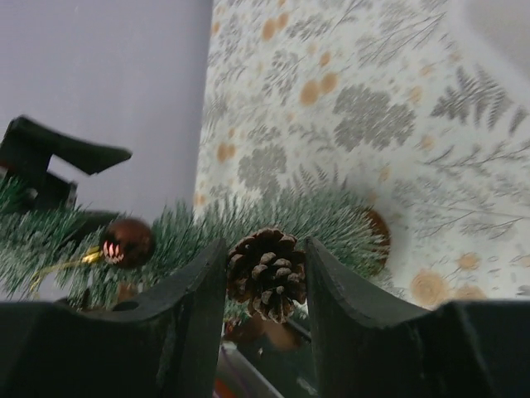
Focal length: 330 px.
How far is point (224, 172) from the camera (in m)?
0.713
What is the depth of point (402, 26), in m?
0.383
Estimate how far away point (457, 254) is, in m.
0.331
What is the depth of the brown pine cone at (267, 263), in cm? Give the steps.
Physical span ≈ 3.9 cm
Opposite edges: (267, 228), (267, 318)
Span in the image = 318 − 228 = 90 px
Distance from the camera = focal length × physical span ÷ span in the image = 330 × 3.9 ÷ 90 = 14.3 cm
